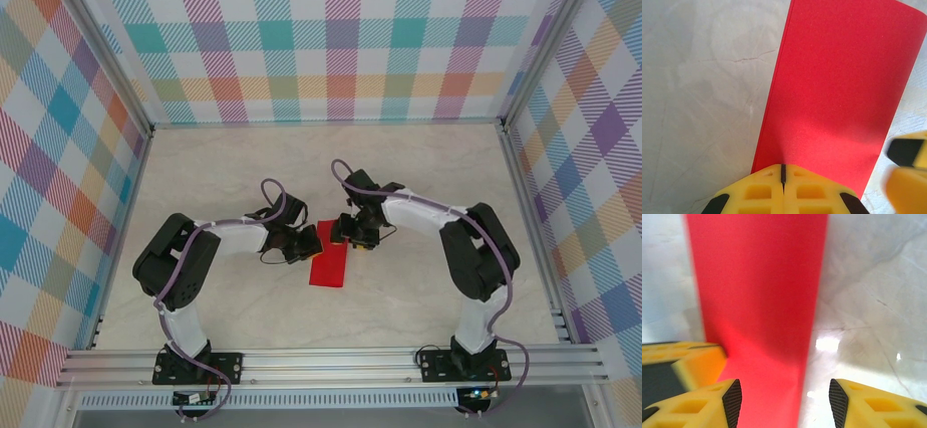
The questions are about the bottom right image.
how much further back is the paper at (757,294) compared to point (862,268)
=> 2.6 cm
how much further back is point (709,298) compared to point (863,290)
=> 3.9 cm
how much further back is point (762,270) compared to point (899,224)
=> 3.0 cm
